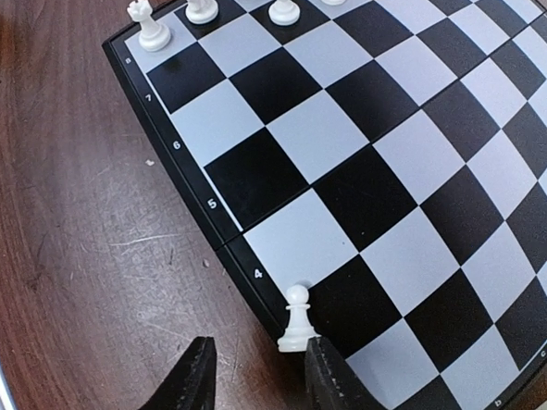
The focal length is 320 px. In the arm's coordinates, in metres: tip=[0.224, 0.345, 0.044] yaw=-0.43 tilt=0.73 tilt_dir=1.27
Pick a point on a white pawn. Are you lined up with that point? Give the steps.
White pawn: pixel (299, 331)
Going straight down, the gripper lands at: (269, 337)
Offset right in the image ≈ 0.013 m
Offset up in the image ≈ 0.006 m
Image right, in the arm's axes = (cos(yaw), sin(yaw)) = (cos(-0.43), sin(-0.43)) = (0.909, -0.417)
Image up, in the arm's axes = (-sin(yaw), cos(yaw)) = (0.417, 0.909)
Move = offset right · image right + offset up · image up = 0.013 · (0.909, -0.417) + 0.006 · (0.417, 0.909) = (0.014, 0.000) m
New position = tip + move = (0.224, 0.345) + (0.014, 0.000) = (0.238, 0.345) m
Length of the move = √(0.014² + 0.000²) = 0.014 m
Lined up (within 0.02 m)? 0.014 < 0.02, so yes
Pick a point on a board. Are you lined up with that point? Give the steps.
Board: pixel (353, 151)
Going straight down, the gripper lands at: (269, 337)
Offset right in the image ≈ 0.039 m
Offset up in the image ≈ 0.074 m
Image right, in the arm's axes = (cos(yaw), sin(yaw)) = (cos(-0.43), sin(-0.43)) = (0.909, -0.417)
Image up, in the arm's axes = (-sin(yaw), cos(yaw)) = (0.417, 0.909)
Move = offset right · image right + offset up · image up = 0.039 · (0.909, -0.417) + 0.074 · (0.417, 0.909) = (0.066, 0.051) m
New position = tip + move = (0.224, 0.345) + (0.066, 0.051) = (0.290, 0.396) m
Length of the move = √(0.066² + 0.051²) = 0.083 m
Lined up (within 0.02 m)? 0.083 ≥ 0.02, so no
